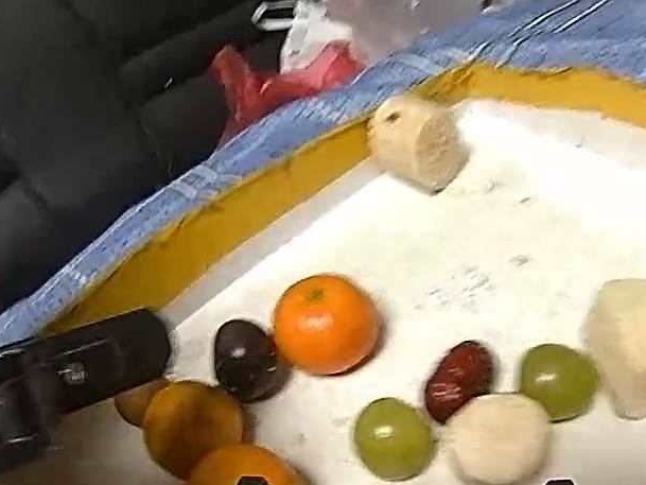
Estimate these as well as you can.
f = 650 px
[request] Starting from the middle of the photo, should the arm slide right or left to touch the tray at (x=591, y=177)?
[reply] right
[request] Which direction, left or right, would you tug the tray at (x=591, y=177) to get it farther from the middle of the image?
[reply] right
